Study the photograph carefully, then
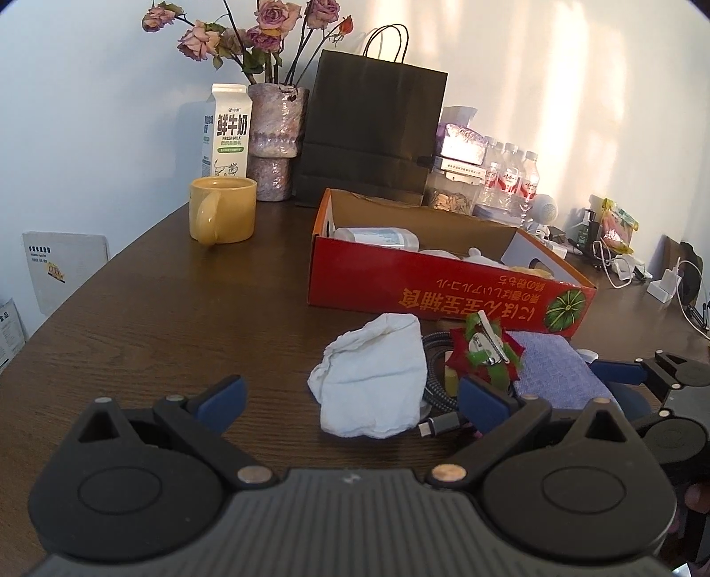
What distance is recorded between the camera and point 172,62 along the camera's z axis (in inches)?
21.85

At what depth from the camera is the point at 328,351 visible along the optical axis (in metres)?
0.244

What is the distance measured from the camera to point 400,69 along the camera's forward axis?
536 millimetres

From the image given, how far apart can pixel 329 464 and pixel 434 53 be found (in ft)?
2.649

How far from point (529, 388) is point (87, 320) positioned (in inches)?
14.84

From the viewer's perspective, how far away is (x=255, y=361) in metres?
0.241

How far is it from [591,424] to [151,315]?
0.317 m

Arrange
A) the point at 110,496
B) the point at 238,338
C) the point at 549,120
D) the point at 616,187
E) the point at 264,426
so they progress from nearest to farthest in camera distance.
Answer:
the point at 110,496 → the point at 264,426 → the point at 238,338 → the point at 549,120 → the point at 616,187

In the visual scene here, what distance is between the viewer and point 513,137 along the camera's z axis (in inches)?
27.67

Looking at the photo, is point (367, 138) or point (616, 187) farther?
point (616, 187)

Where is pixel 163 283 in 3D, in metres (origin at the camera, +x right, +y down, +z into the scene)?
(-0.201, -0.013, 0.311)

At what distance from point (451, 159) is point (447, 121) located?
12.6 centimetres

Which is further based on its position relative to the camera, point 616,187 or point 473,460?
point 616,187

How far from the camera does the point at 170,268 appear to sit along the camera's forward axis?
0.343m

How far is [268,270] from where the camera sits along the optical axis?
1.233ft

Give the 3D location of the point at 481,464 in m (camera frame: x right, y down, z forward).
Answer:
(0.028, 0.036, 0.061)

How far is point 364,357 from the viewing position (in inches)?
8.92

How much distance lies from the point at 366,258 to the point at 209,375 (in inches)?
6.46

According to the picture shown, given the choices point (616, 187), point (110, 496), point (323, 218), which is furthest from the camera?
point (616, 187)

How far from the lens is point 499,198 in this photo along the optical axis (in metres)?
0.731

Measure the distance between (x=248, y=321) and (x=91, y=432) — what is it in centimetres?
22.3

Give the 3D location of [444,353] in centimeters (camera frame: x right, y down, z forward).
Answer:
(7.1, 4.4, 24.8)

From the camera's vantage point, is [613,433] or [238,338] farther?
[238,338]
